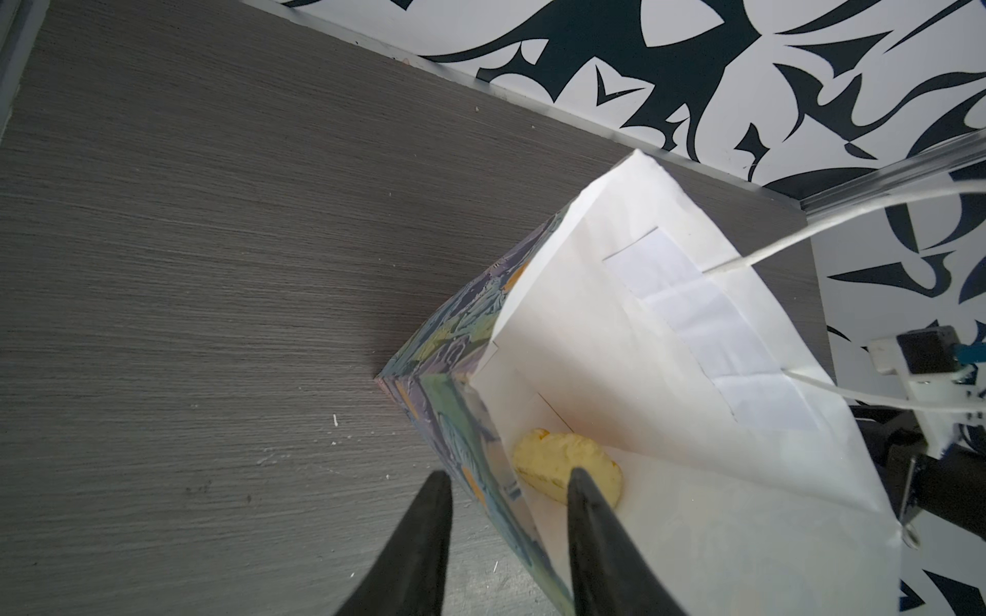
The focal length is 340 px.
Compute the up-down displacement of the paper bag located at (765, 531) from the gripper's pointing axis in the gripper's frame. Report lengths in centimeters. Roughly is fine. 10 cm down
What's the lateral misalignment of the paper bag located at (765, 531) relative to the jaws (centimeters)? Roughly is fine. 15 cm right
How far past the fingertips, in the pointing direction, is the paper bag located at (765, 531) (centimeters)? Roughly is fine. approximately 5 cm
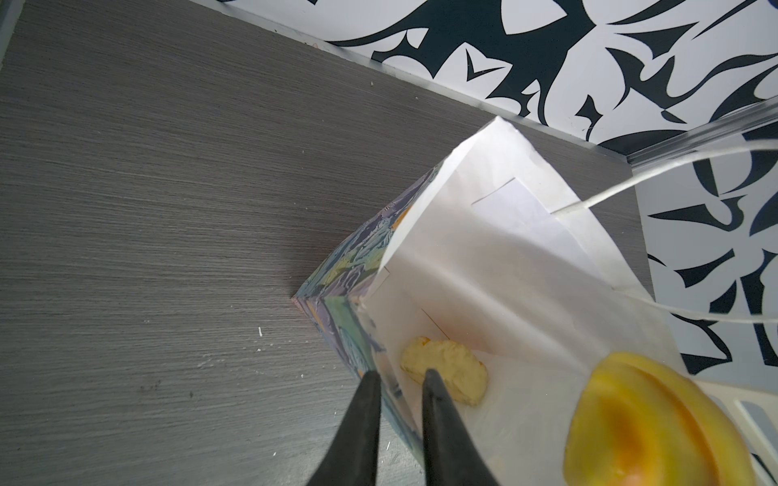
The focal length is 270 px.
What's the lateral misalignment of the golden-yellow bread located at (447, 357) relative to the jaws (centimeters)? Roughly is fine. 5 cm right
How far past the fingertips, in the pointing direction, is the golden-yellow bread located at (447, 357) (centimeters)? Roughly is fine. approximately 12 cm
